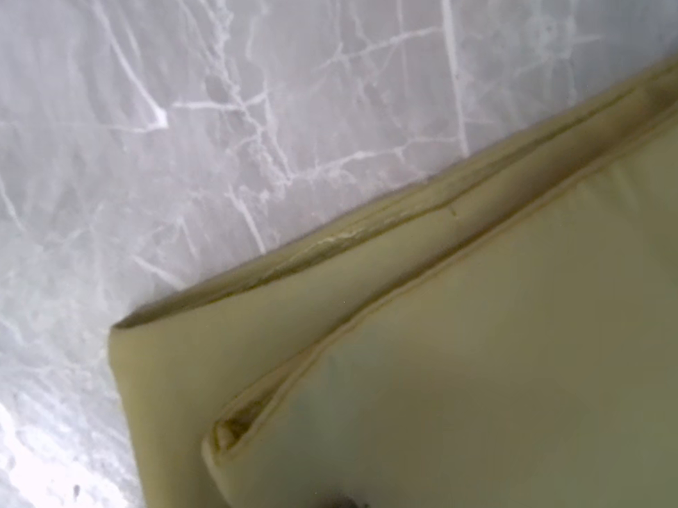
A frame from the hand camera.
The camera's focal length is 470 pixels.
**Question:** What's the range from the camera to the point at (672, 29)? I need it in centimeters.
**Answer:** 12.0cm

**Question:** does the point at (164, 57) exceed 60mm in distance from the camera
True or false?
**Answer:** True

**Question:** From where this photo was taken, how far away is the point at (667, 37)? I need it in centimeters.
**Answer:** 12.0cm

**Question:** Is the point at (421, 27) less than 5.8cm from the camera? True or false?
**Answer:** False

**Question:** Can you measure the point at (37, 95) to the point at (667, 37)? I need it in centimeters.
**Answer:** 14.5cm

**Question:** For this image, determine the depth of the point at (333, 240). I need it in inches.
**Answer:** 4.1in

